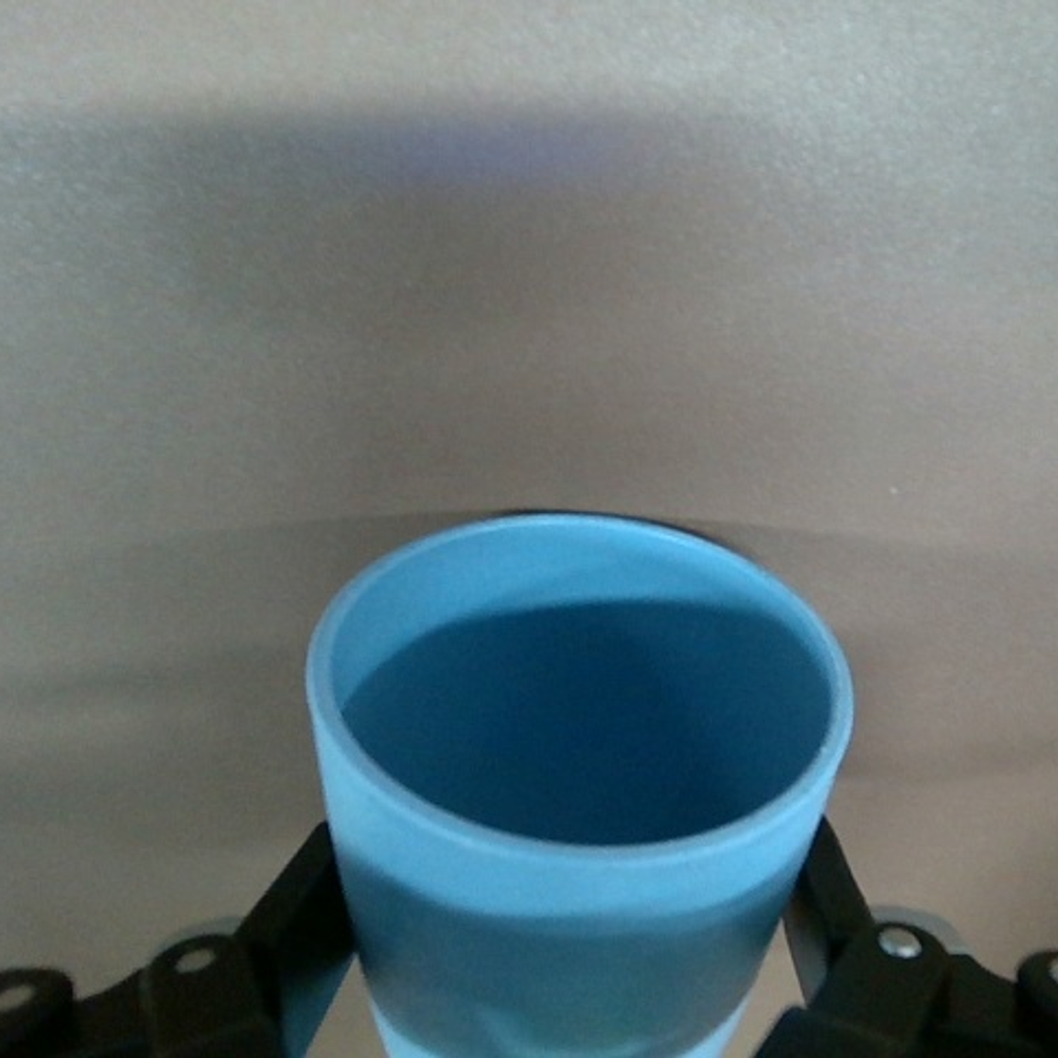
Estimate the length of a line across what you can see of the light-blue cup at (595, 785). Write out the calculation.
Physical size ≈ 6.6 cm
Opposite edges: (325, 785), (829, 785)
Apparent size = 829 - 325 = 504 px
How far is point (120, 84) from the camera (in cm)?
12.3
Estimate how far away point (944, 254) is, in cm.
13.5
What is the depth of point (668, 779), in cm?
16.8
